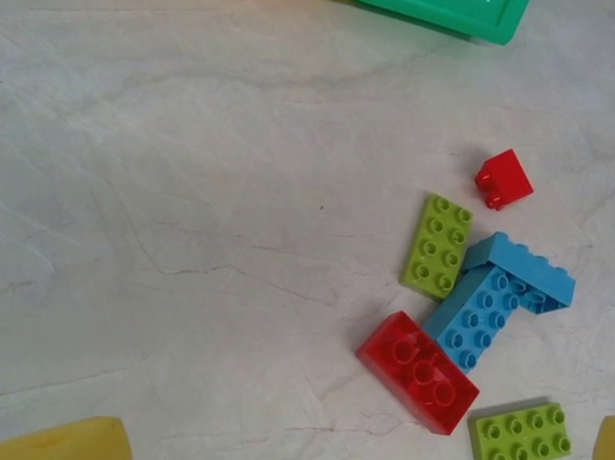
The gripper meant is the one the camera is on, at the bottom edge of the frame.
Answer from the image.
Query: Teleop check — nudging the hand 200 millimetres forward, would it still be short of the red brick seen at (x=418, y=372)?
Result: No
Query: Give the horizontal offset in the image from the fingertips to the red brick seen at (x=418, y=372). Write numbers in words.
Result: Right: thirty-three millimetres
